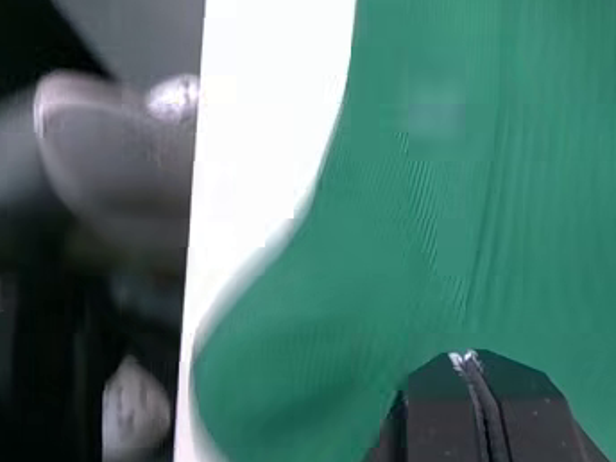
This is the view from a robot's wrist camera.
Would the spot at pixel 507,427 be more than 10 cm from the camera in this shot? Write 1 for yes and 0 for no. 0
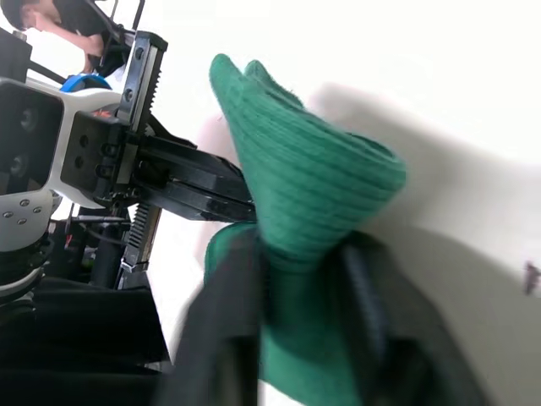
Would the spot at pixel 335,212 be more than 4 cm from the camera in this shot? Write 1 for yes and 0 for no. 1
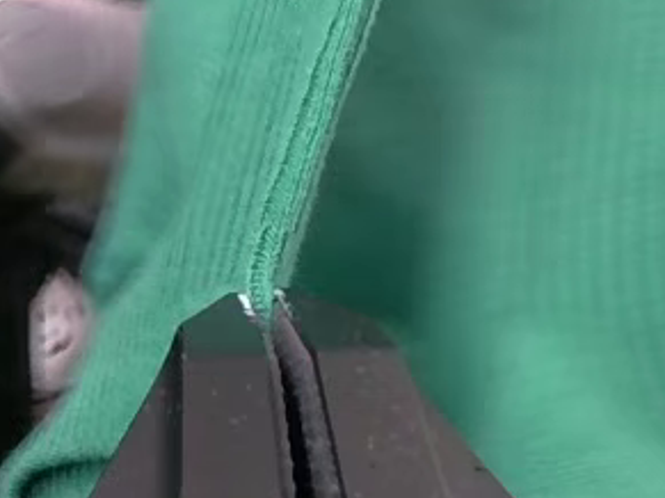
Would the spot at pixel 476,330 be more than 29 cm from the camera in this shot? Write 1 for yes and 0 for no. 0
